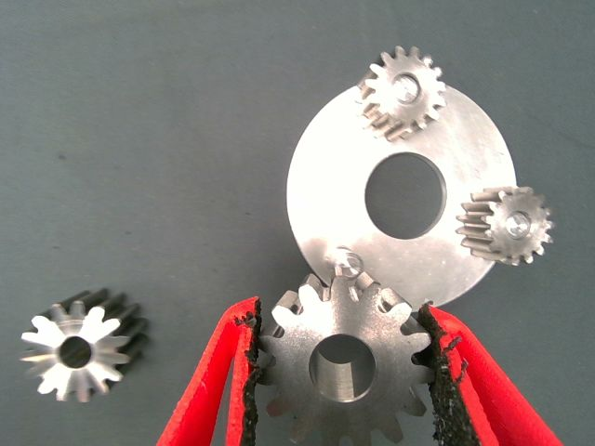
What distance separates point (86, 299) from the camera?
0.606ft

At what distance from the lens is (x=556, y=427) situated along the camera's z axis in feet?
0.784

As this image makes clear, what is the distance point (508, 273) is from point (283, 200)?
0.488ft

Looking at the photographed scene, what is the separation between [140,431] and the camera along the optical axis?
208 millimetres

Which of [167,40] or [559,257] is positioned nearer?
[167,40]

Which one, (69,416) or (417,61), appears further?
(69,416)

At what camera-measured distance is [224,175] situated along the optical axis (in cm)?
20.7

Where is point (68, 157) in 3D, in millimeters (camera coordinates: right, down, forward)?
(-128, -38, 196)

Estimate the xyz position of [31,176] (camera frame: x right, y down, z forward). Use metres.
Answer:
(-0.147, -0.028, 0.194)

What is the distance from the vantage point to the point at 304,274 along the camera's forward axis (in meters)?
0.214

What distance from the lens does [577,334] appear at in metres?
0.238

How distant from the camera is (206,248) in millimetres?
208

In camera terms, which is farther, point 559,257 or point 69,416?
point 559,257

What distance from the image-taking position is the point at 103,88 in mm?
197

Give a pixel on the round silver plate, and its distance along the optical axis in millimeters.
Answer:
(315, 203), 206 millimeters

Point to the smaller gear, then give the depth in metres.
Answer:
(343, 368), 0.094 metres

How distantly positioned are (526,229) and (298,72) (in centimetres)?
15.2

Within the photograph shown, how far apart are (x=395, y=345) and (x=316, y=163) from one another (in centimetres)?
13.9

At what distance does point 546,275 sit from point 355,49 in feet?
0.612
